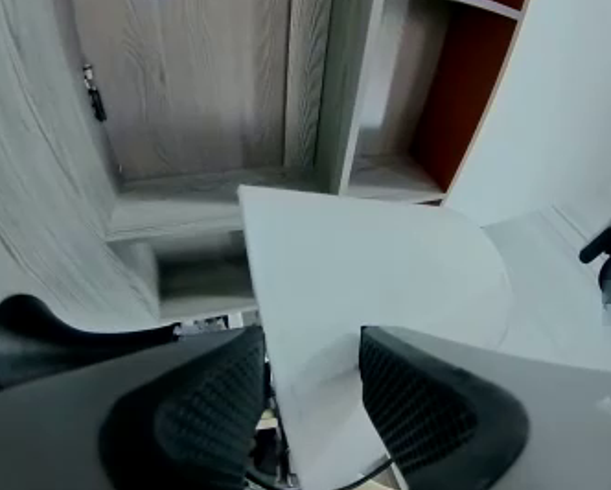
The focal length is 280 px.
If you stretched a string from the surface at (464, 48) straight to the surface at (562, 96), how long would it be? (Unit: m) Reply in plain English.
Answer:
The real-world distance between the surface at (464, 48) and the surface at (562, 96) is approximately 0.474 m.
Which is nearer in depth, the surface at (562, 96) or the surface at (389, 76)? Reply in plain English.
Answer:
The surface at (562, 96) and the surface at (389, 76) differ in depth, and the closer of them is the surface at (389, 76).
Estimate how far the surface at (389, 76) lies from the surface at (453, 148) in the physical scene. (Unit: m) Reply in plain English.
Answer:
A straight line from the surface at (453, 148) to the surface at (389, 76) would be 0.160 m long.
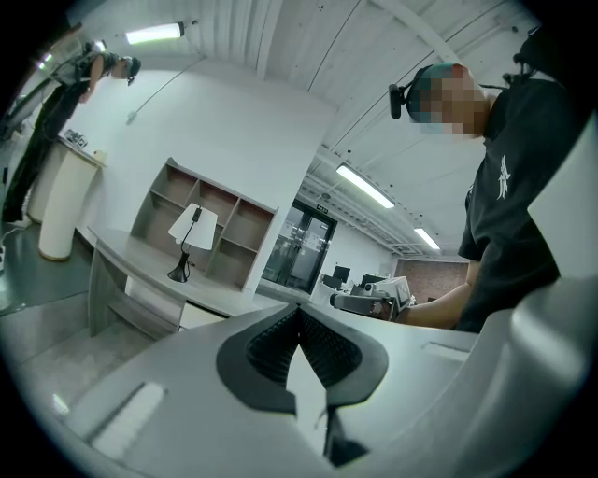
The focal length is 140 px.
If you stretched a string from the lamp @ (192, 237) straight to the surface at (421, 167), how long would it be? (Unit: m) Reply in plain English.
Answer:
The real-world distance between the lamp @ (192, 237) and the surface at (421, 167) is approximately 2.577 m.
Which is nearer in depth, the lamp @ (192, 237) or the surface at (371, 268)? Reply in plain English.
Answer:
The lamp @ (192, 237) and the surface at (371, 268) differ in depth, and the closer of them is the lamp @ (192, 237).
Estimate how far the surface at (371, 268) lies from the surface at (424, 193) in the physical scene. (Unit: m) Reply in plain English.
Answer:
A straight line from the surface at (424, 193) to the surface at (371, 268) would be 2.856 m long.
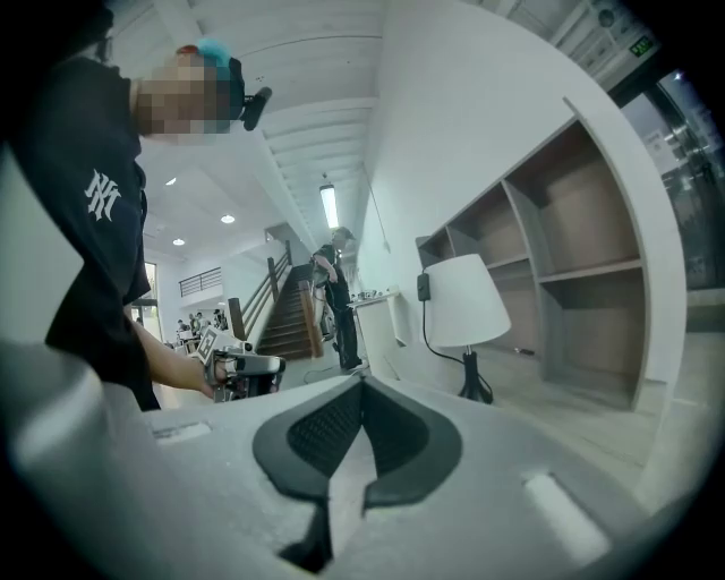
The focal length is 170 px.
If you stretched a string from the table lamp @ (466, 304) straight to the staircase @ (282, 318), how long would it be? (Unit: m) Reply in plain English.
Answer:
The real-world distance between the table lamp @ (466, 304) and the staircase @ (282, 318) is approximately 3.306 m.
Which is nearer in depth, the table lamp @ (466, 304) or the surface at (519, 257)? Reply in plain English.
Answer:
The table lamp @ (466, 304) and the surface at (519, 257) differ in depth, and the closer of them is the table lamp @ (466, 304).
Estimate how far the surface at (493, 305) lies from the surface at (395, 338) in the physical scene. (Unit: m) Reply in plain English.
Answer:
A straight line from the surface at (395, 338) to the surface at (493, 305) would be 1.297 m long.
